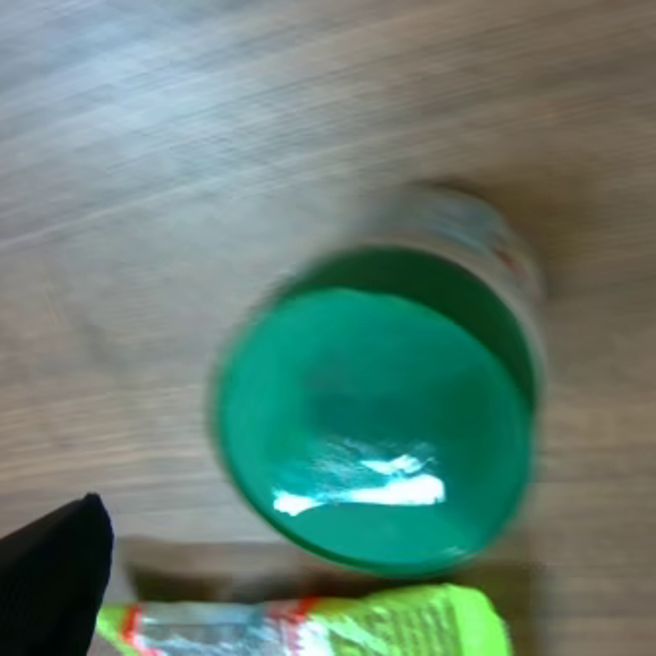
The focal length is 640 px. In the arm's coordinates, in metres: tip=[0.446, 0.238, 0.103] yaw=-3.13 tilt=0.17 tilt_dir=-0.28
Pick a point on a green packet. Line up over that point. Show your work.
Green packet: pixel (432, 619)
Where the gripper would land: (427, 482)
Error right in the image ≈ -0.009 m
Error up in the image ≈ -0.127 m
Image right, in the arm's axes = (cos(yaw), sin(yaw)) = (cos(-3.13), sin(-3.13)) = (-1.000, -0.012)
Image up, in the arm's axes = (-sin(yaw), cos(yaw)) = (0.012, -1.000)
Move = error right · image right + error up · image up = -0.009 · (-1.000, -0.012) + (-0.127) · (0.012, -1.000) = (0.007, 0.127) m
Goal = tip + move = (0.446, 0.238) + (0.007, 0.127) = (0.453, 0.365) m
Distance to move = √(0.007² + 0.127²) = 0.127 m
Lined up to begin with (within 0.02 m)? 0.127 ≥ 0.02, so no
